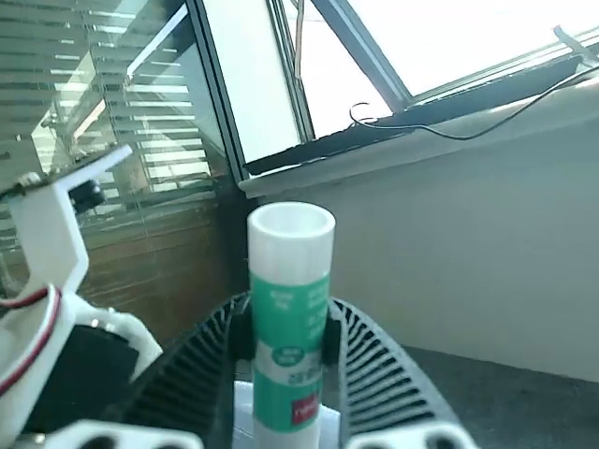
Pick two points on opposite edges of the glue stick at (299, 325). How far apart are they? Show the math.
Physical span ~ 1.9 cm
Edge pixels: (254, 325), (324, 325)
Span in the image = 324 - 254 = 70 px
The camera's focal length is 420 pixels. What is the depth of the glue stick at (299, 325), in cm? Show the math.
Depth = focal length * physical span / span in the image = 420 * 1.9 / 70 = 11.4 cm
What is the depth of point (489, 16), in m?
0.720
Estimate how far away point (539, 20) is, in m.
0.681
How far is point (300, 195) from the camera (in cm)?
62.6
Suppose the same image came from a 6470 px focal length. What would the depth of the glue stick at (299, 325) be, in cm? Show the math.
Depth = focal length * physical span / span in the image = 6470 * 1.9 / 70 = 175.6 cm
